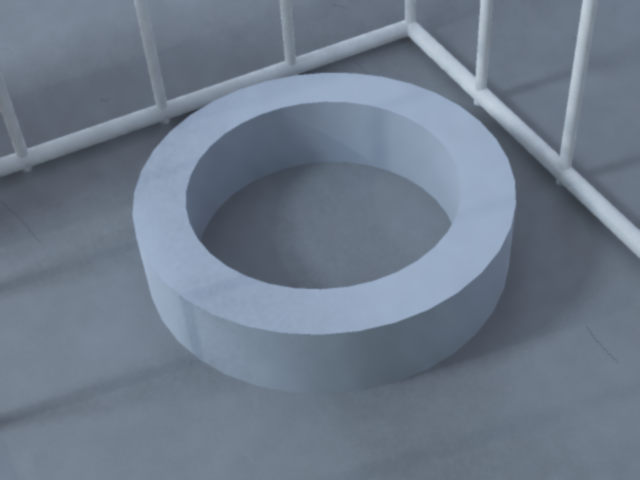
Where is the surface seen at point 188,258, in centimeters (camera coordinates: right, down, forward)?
(-3.4, 0.5, 26.5)

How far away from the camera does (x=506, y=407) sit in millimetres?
256

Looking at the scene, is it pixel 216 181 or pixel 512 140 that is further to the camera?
pixel 512 140

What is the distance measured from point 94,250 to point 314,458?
0.10 metres

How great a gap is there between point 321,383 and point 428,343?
0.03 m

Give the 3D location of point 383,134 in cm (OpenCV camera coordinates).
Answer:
(1.9, -3.2, 31.1)

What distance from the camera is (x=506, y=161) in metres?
0.28

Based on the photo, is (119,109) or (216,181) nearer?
(216,181)

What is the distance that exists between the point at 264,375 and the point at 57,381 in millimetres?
56

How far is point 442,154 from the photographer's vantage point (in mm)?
294

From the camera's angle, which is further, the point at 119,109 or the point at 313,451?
the point at 119,109

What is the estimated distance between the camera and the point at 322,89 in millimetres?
312

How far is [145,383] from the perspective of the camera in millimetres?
267

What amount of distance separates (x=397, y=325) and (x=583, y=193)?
0.09 m

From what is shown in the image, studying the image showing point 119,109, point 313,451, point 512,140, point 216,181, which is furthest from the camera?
point 119,109

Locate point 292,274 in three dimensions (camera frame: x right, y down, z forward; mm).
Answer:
(-8, 10, 292)

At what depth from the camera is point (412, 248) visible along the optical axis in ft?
0.97

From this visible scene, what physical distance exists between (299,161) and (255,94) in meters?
0.03

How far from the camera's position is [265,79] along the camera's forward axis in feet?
1.15

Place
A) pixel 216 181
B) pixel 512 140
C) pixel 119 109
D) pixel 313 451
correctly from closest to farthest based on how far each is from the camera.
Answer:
pixel 313 451
pixel 216 181
pixel 512 140
pixel 119 109

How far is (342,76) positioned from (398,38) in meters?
0.06

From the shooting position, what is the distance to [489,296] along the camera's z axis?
0.27 m

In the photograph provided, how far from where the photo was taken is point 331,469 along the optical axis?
24.6cm
